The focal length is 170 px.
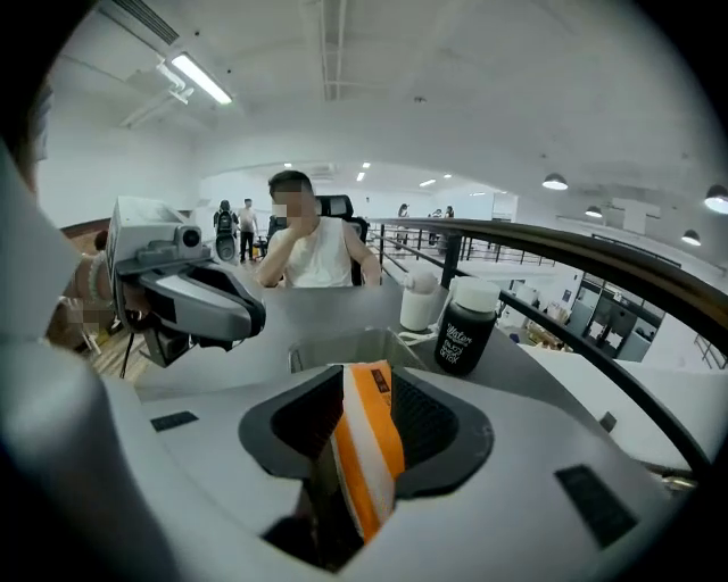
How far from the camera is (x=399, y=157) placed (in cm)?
279.3

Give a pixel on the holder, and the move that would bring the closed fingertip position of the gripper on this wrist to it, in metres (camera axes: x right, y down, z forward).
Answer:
(336, 346), offset (-0.030, 0.021, 0.102)

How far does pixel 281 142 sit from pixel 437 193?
3975mm

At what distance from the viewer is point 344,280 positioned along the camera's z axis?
0.867 meters

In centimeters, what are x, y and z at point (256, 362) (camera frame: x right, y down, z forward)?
(-19.8, 13.6, 26.9)

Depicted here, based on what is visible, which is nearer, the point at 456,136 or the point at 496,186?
the point at 456,136

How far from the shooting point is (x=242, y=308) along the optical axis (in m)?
0.094

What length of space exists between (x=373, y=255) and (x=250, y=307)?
0.847m

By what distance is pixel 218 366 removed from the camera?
24.2cm

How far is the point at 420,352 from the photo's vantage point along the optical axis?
12.15 inches

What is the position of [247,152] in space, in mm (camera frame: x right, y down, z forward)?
(-2434, -2783, 2596)

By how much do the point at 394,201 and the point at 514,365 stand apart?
4842 mm

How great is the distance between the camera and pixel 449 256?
753mm

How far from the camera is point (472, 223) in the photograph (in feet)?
1.870

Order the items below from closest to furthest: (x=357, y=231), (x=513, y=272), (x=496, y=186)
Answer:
(x=357, y=231)
(x=496, y=186)
(x=513, y=272)

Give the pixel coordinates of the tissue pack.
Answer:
[367,449]

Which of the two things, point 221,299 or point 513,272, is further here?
point 513,272

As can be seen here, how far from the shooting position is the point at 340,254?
0.865 m

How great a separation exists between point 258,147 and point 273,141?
34.9 cm
